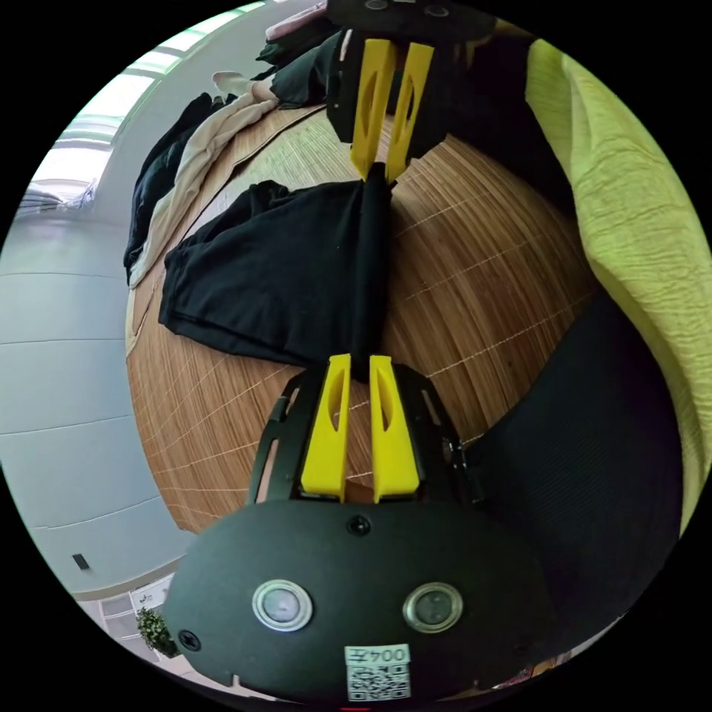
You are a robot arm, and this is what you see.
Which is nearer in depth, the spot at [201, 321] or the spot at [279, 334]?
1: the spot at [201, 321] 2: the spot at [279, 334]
2
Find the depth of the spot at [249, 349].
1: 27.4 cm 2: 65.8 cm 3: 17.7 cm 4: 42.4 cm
1
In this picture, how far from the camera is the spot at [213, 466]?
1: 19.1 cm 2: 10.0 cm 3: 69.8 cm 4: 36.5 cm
4
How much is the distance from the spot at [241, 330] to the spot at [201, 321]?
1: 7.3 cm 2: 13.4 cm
2
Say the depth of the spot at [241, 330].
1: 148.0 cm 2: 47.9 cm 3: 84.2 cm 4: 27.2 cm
4
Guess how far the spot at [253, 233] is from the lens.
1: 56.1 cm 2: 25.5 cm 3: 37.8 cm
2
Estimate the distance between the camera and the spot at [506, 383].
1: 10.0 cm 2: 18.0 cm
2
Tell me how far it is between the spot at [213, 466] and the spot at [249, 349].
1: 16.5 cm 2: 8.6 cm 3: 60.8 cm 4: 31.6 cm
4
